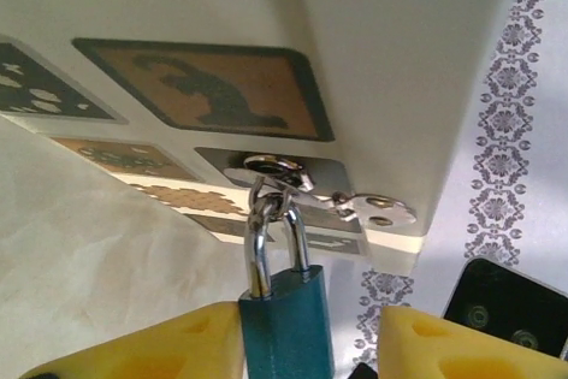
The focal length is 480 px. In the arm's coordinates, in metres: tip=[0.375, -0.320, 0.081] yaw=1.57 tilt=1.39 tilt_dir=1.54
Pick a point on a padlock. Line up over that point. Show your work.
Padlock: pixel (285, 344)
Where the gripper would land: (301, 326)
Gap right in the image ≈ -0.004 m
Gap up in the image ≈ -0.001 m
Image right, in the arm's axes = (cos(yaw), sin(yaw)) = (cos(1.57), sin(1.57)) = (0.001, 1.000)
Image up, in the arm's axes = (-sin(yaw), cos(yaw)) = (-1.000, 0.001)
Move = gap right · image right + gap up · image up = -0.004 · (0.001, 1.000) + (-0.001) · (-1.000, 0.001) = (0.001, -0.004) m
Goal = tip + move = (0.375, -0.320) + (0.001, -0.004) = (0.376, -0.324) m
Distance to move = √(0.001² + (-0.004)²) = 0.004 m
Already lined up (within 0.02 m)? 0.004 < 0.02, so yes
